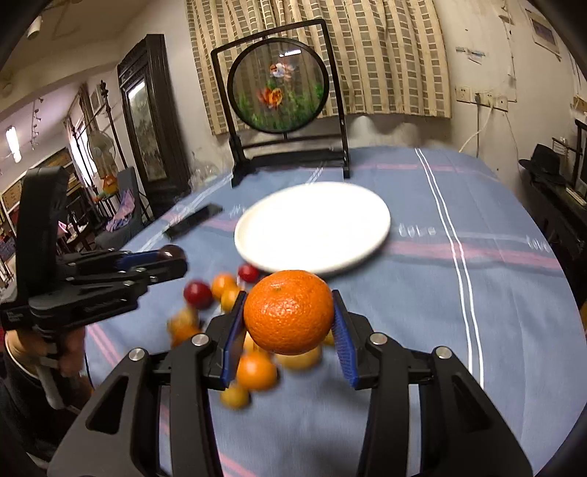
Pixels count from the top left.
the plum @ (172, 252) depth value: 187 millimeters
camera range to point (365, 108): 967 millimeters
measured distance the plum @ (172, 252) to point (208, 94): 1457 millimeters
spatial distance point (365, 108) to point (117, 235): 2066 millimeters
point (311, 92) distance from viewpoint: 511 millimeters
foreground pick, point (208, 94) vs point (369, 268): Point (369, 268)
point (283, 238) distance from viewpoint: 380 millimeters
